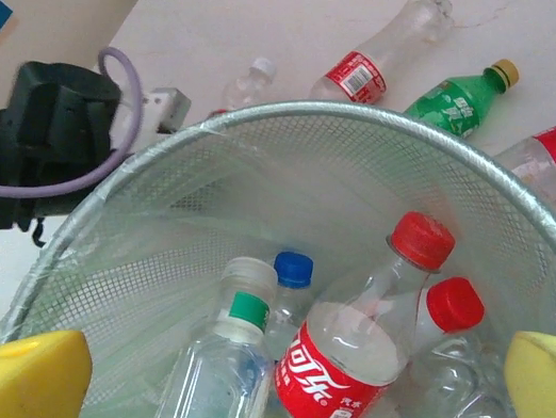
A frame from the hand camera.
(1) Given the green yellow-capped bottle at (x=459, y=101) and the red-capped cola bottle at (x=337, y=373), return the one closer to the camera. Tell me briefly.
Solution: The red-capped cola bottle, it seems.
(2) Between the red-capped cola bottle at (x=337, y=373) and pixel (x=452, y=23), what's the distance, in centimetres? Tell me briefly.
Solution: Just about 45.4 cm.
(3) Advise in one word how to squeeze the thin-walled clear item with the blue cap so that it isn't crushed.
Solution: gently
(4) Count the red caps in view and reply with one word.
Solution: two
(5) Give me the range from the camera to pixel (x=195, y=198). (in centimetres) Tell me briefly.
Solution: About 25.8 cm.
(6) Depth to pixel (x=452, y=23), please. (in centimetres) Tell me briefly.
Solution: Somewhere near 49.6 cm.
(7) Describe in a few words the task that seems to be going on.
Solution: collecting plastic bottles in a bin
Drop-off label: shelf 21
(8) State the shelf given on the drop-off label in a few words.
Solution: shelf 21
